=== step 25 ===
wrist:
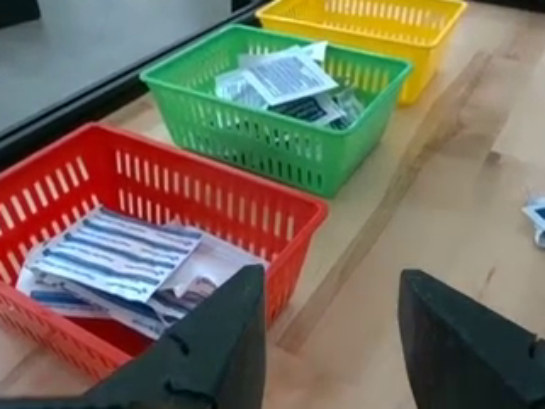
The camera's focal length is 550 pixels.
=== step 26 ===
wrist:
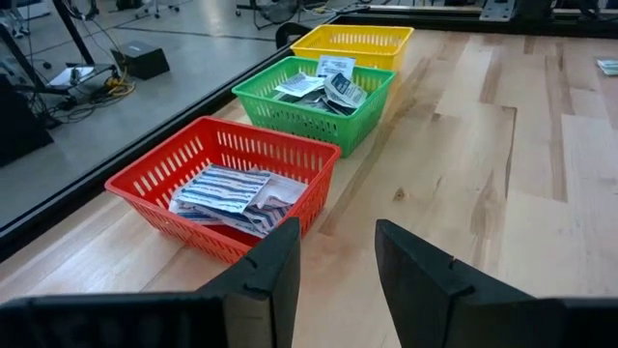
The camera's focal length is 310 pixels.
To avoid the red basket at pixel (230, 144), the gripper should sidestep right.
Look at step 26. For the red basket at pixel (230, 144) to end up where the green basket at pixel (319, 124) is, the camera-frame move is 8.6 centimeters to the right, 2.0 centimeters up and 1.1 centimeters forward.
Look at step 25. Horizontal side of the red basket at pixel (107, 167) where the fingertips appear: right
